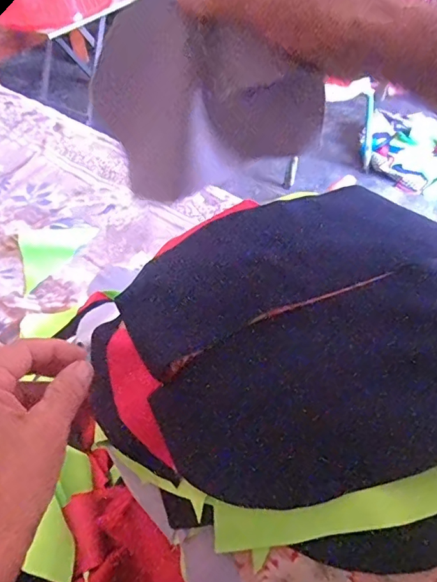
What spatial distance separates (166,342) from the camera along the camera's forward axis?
34.2 cm

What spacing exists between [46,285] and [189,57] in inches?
24.85

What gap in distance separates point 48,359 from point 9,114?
118.5 centimetres

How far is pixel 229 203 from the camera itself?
981 mm

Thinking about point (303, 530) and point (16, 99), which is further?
point (16, 99)

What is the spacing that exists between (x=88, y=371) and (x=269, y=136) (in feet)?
0.645

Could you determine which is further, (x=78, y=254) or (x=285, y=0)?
(x=78, y=254)

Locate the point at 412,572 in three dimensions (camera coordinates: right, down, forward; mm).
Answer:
(105, 153, 262)

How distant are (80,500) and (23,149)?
914mm

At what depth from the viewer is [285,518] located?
0.890 ft

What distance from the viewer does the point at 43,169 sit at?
107.3 cm

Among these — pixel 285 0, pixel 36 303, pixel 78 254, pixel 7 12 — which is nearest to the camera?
pixel 285 0

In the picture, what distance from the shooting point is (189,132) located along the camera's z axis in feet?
1.029

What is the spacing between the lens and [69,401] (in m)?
0.267

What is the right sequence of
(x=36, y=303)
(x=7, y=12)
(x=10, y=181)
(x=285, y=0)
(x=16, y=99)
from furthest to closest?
(x=7, y=12) → (x=16, y=99) → (x=10, y=181) → (x=36, y=303) → (x=285, y=0)

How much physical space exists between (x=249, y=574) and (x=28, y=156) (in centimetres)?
106.0

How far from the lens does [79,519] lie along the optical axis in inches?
18.08

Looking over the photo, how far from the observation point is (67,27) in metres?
2.016

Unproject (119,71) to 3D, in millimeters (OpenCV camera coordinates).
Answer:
(-63, -140, 298)

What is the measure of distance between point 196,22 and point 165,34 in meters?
0.021

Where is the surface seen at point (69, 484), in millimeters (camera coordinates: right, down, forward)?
(-159, 206, 504)

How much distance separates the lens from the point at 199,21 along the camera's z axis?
264 mm

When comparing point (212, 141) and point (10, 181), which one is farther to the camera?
point (10, 181)
